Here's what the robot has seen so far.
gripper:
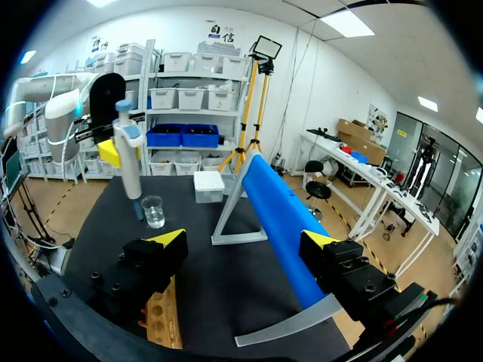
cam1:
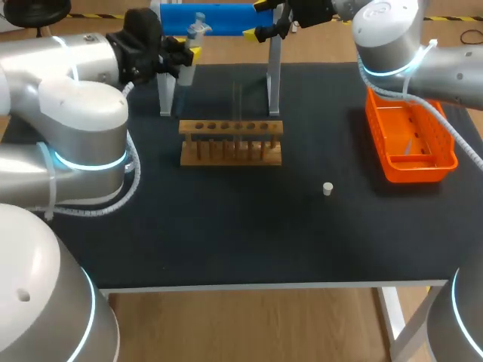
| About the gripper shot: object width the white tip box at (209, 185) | 106 mm |
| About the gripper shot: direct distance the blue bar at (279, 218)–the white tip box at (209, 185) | 402 mm |
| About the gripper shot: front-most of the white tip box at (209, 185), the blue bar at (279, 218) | The blue bar |
